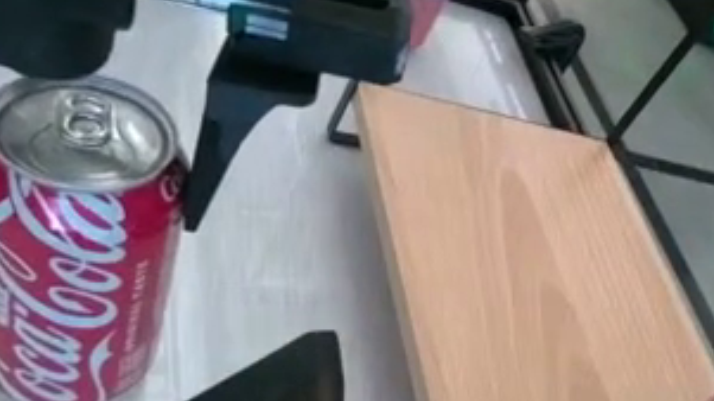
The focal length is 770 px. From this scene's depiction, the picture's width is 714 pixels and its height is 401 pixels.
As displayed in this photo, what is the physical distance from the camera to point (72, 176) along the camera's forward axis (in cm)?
24.6

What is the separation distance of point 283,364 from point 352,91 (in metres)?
0.395

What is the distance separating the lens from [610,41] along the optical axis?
2.896 metres

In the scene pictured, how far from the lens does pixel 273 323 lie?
0.392 metres

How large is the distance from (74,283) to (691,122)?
2.739m

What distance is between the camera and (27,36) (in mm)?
175

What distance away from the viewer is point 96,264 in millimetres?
261

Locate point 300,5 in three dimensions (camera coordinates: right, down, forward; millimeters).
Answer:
(-14, -52, 216)

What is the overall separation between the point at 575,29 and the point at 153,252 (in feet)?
1.687

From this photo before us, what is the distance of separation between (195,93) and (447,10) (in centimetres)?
28.3

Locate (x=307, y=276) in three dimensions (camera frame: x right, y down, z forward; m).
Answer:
(-0.025, 0.041, 0.421)

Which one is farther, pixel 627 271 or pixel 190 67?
pixel 190 67

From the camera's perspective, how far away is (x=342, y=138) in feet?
1.658

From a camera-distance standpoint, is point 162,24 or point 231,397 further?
point 162,24

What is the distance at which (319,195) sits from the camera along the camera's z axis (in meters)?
0.467

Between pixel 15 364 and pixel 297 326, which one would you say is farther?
pixel 297 326

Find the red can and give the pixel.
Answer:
(72,245)

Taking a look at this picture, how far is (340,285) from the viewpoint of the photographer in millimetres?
425
